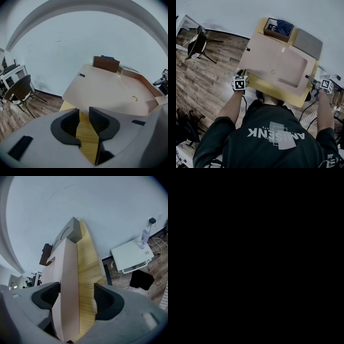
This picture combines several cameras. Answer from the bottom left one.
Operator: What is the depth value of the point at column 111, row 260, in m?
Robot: 0.793
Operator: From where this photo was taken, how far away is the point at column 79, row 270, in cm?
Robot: 15.4
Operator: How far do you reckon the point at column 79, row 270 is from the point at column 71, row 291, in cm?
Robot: 6.6
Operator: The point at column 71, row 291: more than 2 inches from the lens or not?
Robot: yes
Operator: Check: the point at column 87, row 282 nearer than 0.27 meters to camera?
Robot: yes
